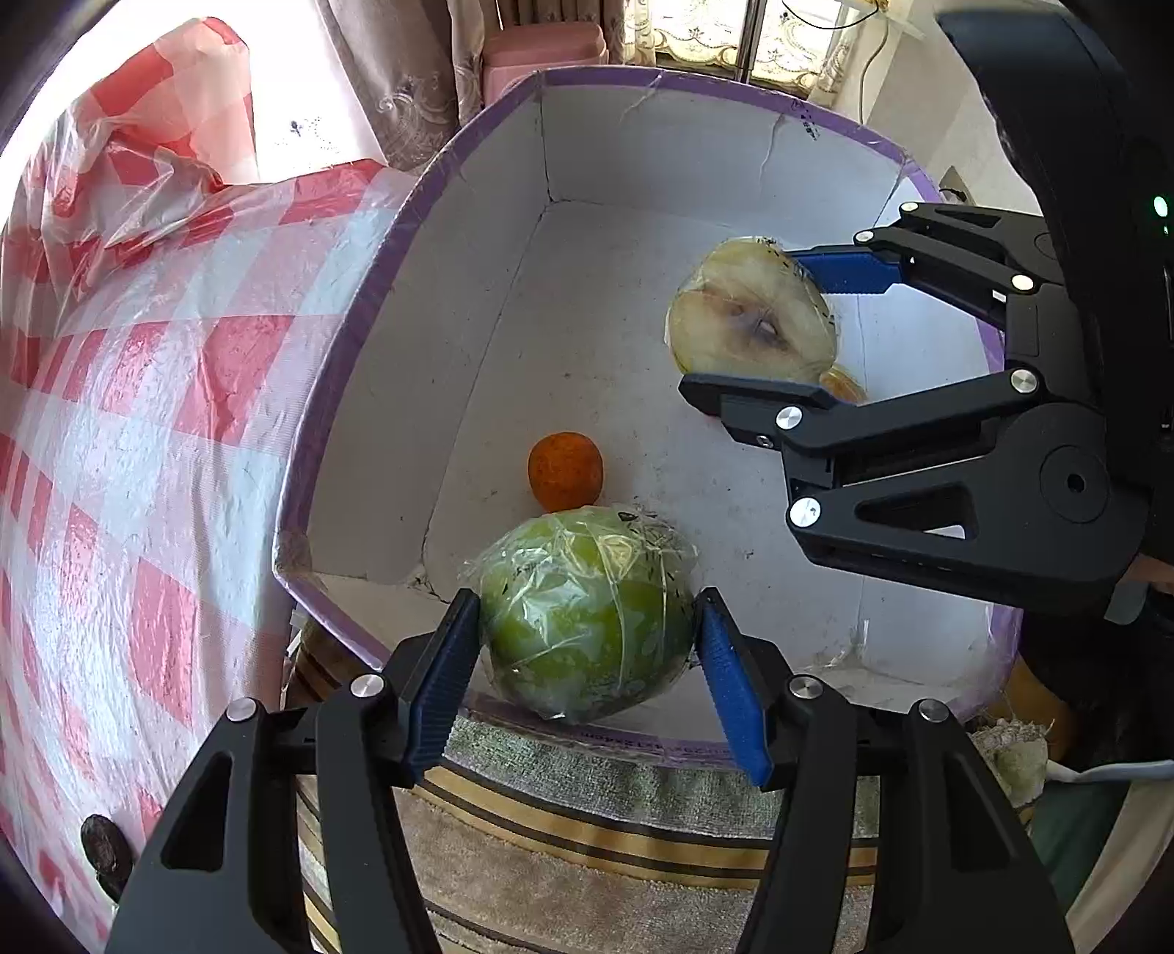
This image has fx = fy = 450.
the green fruit at pixel (585, 594) width estimate (inches) = 2.0
the green fruit at pixel (585, 594) depth value (inches) = 3.8
